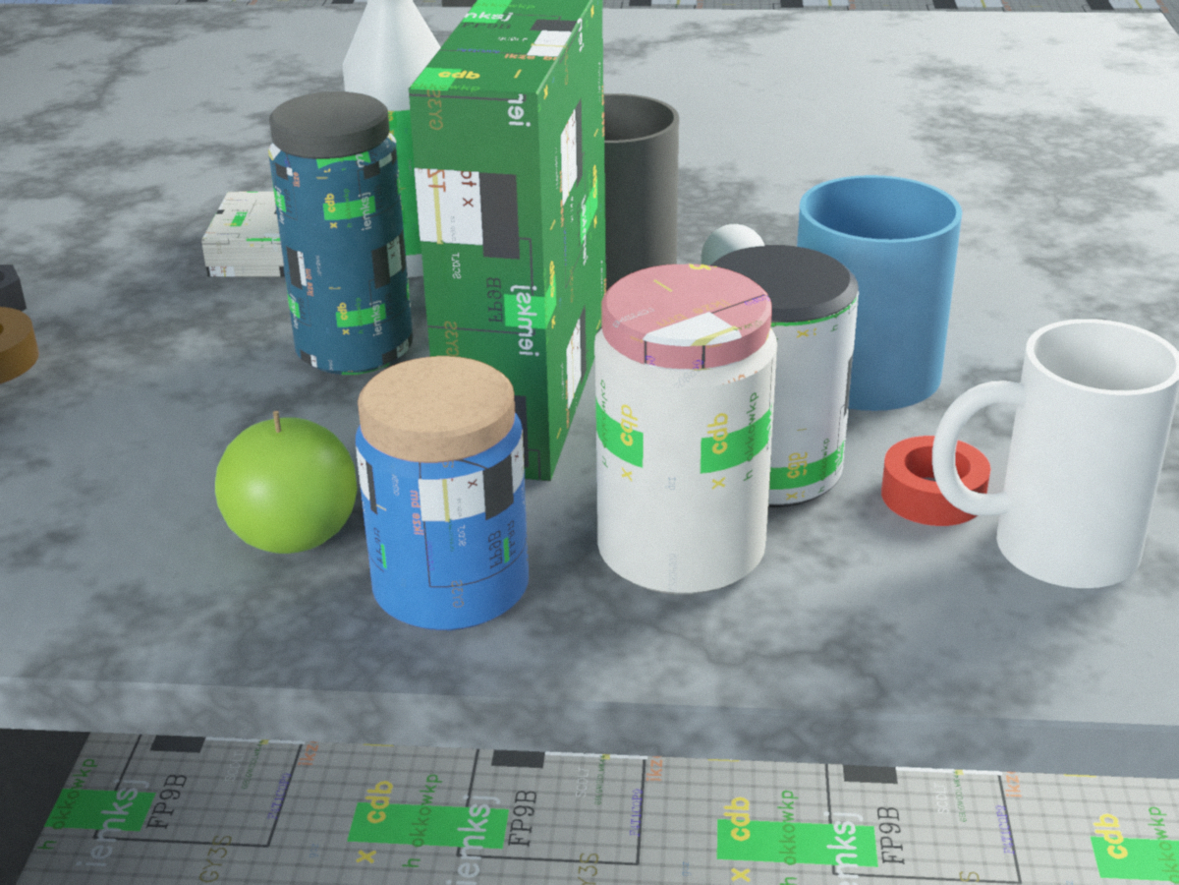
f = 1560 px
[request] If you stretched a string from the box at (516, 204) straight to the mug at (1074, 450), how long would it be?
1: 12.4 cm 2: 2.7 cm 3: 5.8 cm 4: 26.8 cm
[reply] 4
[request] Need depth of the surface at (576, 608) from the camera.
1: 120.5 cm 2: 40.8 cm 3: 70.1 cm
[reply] 3
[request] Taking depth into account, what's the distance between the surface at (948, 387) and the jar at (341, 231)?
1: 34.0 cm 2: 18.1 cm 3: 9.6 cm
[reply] 1
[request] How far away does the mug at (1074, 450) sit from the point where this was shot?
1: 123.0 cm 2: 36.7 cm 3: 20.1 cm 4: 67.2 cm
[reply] 4
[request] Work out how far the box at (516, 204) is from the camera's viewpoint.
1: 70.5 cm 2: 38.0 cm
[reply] 1
